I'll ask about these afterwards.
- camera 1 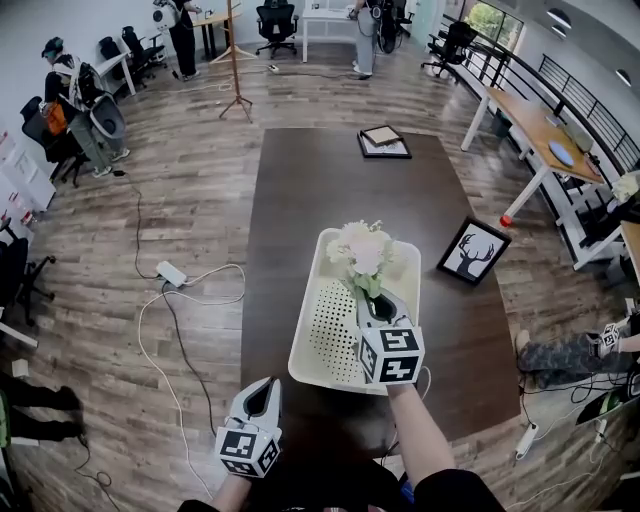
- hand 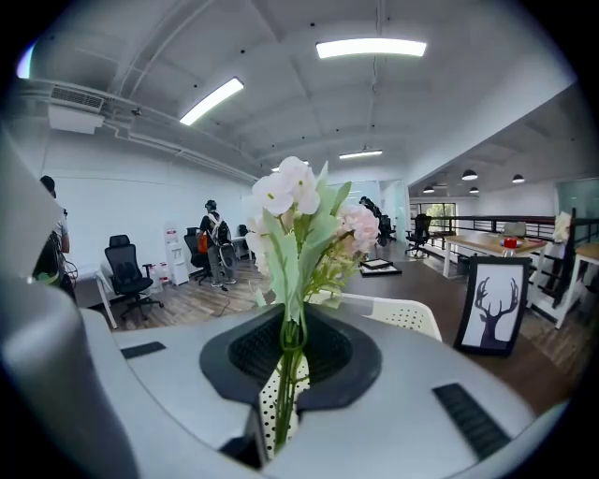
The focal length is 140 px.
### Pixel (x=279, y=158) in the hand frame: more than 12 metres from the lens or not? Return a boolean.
False

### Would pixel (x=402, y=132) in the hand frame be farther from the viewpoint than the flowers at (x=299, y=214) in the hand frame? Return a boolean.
True

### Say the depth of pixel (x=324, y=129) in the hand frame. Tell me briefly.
3.54 metres, roughly.

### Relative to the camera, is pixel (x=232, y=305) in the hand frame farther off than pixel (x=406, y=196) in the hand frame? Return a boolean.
False

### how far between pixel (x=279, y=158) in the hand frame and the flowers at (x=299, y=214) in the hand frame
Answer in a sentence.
I get 5.55 metres.

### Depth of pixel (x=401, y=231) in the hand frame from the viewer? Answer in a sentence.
It's roughly 4.27 metres from the lens.

